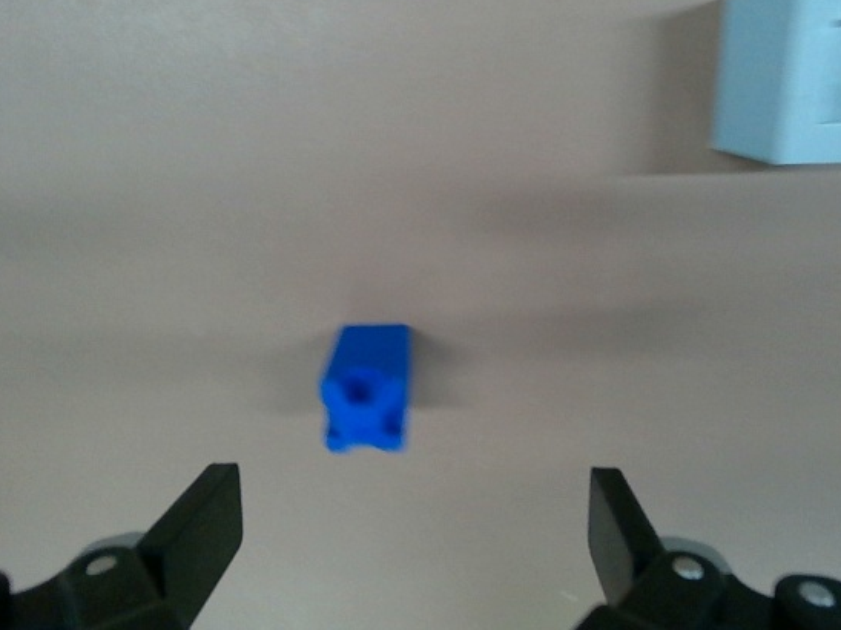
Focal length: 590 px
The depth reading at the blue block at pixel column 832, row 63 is two hundred ninety-six millimetres.
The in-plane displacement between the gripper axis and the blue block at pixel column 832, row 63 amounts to one hundred ninety-six millimetres right and one hundred thirty-five millimetres up.
